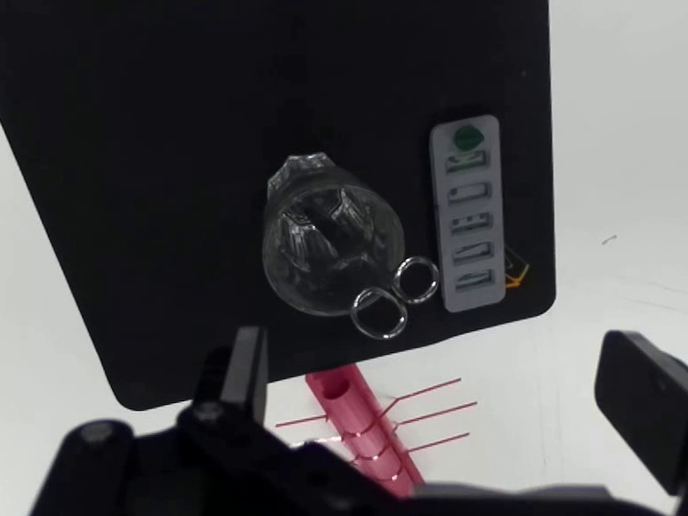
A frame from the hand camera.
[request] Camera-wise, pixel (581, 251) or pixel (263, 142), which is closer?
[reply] pixel (263, 142)
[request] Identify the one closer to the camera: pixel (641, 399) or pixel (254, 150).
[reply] pixel (641, 399)
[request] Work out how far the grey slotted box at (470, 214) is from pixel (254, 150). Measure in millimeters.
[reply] approximately 167 mm
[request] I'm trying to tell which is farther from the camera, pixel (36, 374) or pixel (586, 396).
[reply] pixel (586, 396)
